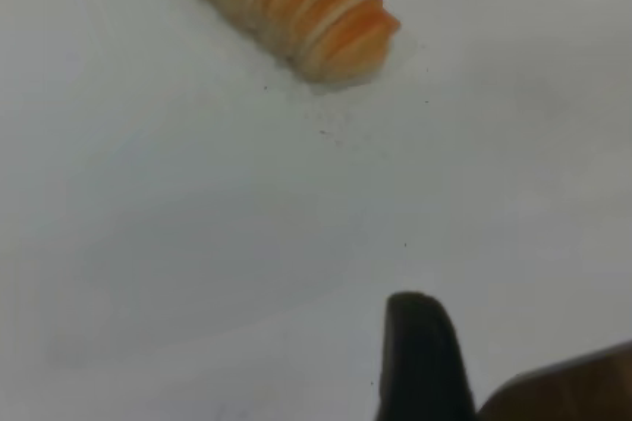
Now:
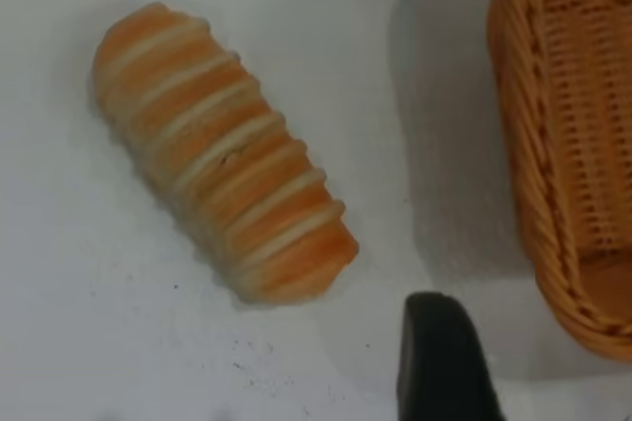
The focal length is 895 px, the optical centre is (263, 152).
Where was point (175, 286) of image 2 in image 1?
[266, 88]
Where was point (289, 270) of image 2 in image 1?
[341, 40]
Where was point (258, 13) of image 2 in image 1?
out of view
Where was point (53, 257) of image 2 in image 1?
[175, 85]
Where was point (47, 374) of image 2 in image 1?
[187, 156]
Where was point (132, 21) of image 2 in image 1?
out of view
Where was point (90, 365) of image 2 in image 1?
[216, 146]
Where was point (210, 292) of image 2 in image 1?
[292, 86]
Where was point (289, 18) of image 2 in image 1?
out of view
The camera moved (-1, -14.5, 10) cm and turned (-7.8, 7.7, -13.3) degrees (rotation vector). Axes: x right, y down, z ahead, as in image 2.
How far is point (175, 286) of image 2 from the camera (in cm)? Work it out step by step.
In image 1: (266, 88)
Lens distortion: small
Corrected for the turn = (266, 88) rotated by (7.8, -7.7, 13.3) degrees = (174, -48)
Parallax in y = -48 - 286 = -334 px
Pixels from centre = -48 - 152 = -200 px
Depth = (focal length * move down - pixels from centre * move ahead) / parallax = (895 * (-14.5) - (-200) * 10) / (-334) = (-12977.5 - (-2000)) / (-334) = -10977.5 / (-334) = 32.9 cm
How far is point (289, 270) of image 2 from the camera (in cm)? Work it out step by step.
In image 1: (341, 40)
Lens distortion: small
Corrected for the turn = (341, 40) rotated by (7.8, -7.7, 13.3) degrees = (260, -77)
Parallax in y = -77 - 270 = -347 px
Pixels from centre = -77 - 152 = -229 px
Depth = (focal length * move down - pixels from centre * move ahead) / parallax = (895 * (-14.5) - (-229) * 10) / (-347) = (-12977.5 - (-2290)) / (-347) = -10687.5 / (-347) = 30.8 cm
